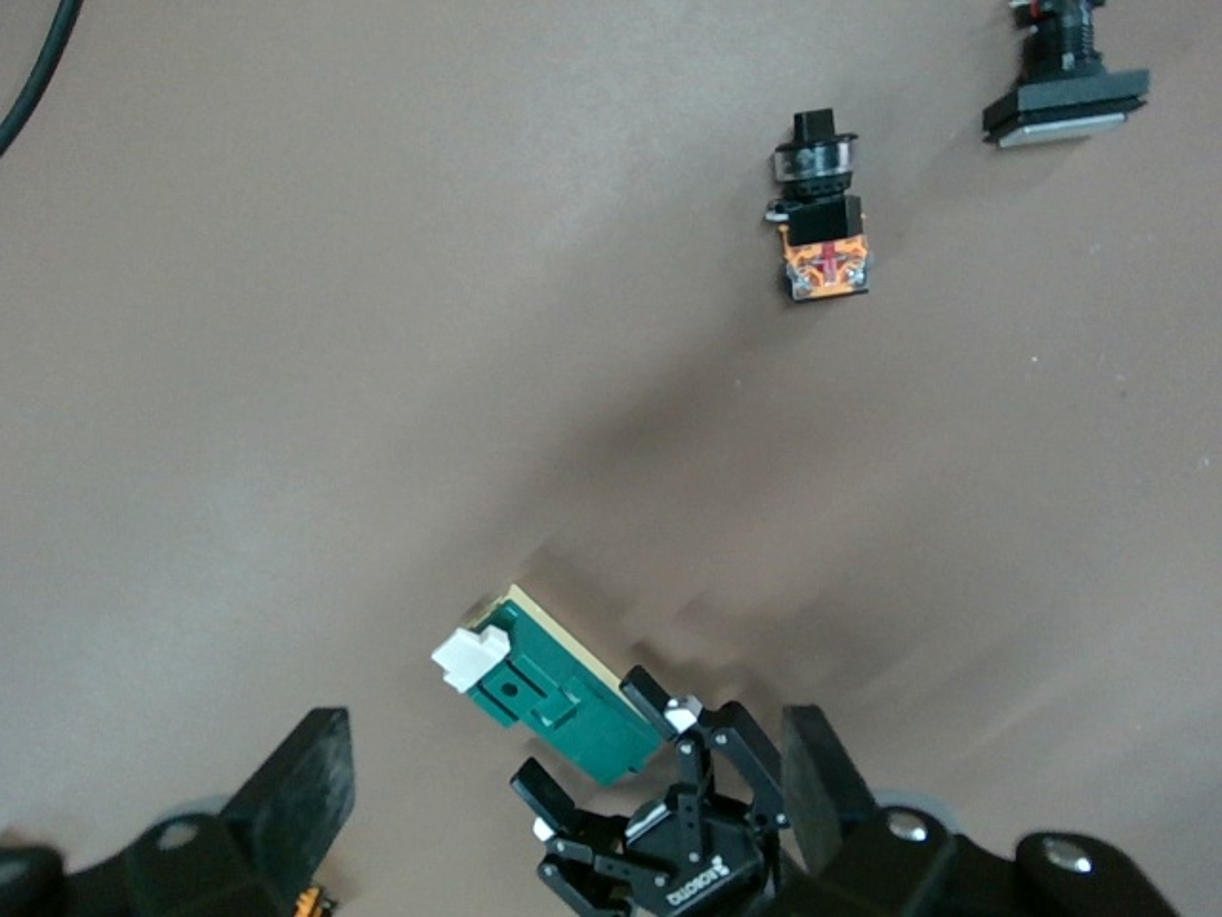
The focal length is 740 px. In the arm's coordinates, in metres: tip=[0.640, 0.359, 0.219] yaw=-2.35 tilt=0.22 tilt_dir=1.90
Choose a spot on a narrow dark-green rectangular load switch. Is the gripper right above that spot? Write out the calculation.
Narrow dark-green rectangular load switch: at (524, 669)
Going straight down, the gripper lands at: (633, 440)
Error right in the picture ≈ -0.053 m
Error up in the picture ≈ -0.107 m
Picture right, in the arm's axes = (cos(yaw), sin(yaw)) = (cos(-2.35), sin(-2.35)) = (-0.703, -0.711)
Picture up, in the arm's axes = (-sin(yaw), cos(yaw)) = (0.711, -0.703)
Move = error right × picture right + error up × picture up = -0.053 × (-0.703, -0.711) + (-0.107) × (0.711, -0.703) = (-0.039, 0.113) m
Target = tip + move = (0.640, 0.359) + (-0.039, 0.113) = (0.601, 0.472) m
Length of the move = √((-0.039)² + 0.113²) = 0.120 m
Lined up (within 0.02 m)? 0.120 ≥ 0.02, so no
